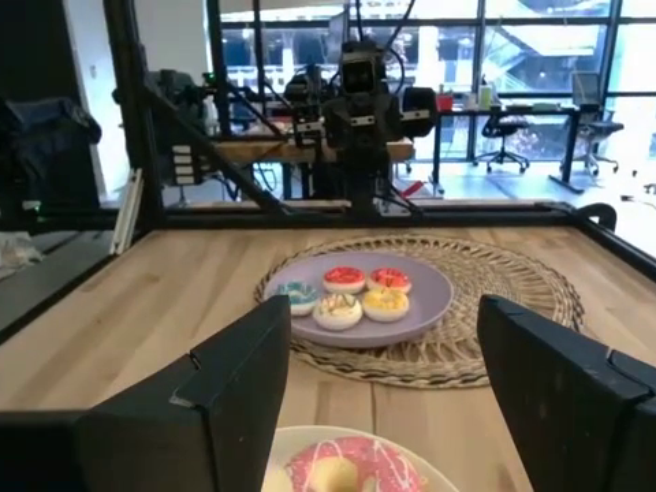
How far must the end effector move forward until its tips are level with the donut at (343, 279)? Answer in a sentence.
Only counting the approach direction, the donut at (343, 279) is forward of the fingertip plane by 355 millimetres.
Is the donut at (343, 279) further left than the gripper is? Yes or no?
yes
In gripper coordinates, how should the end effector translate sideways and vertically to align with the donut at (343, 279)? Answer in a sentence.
In the gripper's own frame, pointing the fingers straight at the donut at (343, 279) calls for a shift of 20 millimetres to the left and 157 millimetres down.
